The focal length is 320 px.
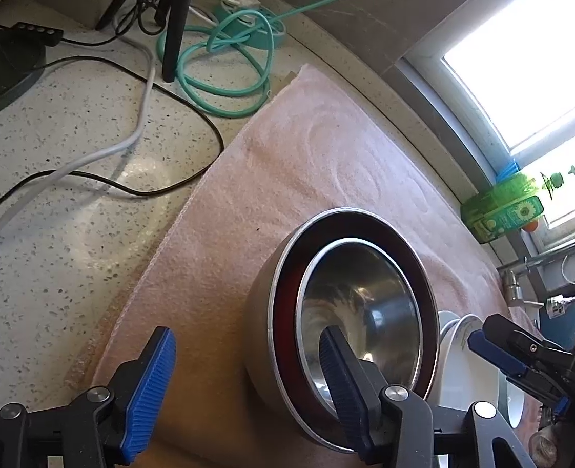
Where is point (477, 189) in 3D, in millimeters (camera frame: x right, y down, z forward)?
(416, -101, 593)

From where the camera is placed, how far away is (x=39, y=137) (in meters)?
0.186

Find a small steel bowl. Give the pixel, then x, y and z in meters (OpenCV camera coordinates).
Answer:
(361, 316), at (0.053, 0.057, 0.212)

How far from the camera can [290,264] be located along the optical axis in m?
0.154

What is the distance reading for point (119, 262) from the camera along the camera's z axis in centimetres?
19.5

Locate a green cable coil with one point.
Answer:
[224,64]

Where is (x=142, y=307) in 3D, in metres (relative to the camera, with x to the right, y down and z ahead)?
(-0.083, 0.042, 0.164)

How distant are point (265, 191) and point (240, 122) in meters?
0.108

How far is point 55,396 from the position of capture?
0.135m

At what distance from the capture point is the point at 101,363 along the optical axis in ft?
0.442

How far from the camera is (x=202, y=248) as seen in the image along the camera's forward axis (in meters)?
0.203

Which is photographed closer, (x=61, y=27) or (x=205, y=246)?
(x=205, y=246)

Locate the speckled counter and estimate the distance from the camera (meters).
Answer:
(24, 270), 0.152 meters

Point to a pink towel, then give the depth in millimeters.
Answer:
(315,156), 307 millimeters

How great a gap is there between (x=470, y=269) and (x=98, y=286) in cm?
49.9

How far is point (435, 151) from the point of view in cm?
56.3

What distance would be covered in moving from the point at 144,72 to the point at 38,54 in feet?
0.389

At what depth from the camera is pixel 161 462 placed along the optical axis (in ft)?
0.481

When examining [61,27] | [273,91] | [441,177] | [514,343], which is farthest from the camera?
[441,177]

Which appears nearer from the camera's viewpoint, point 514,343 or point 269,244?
point 514,343

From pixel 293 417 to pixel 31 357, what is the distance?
16.1 cm
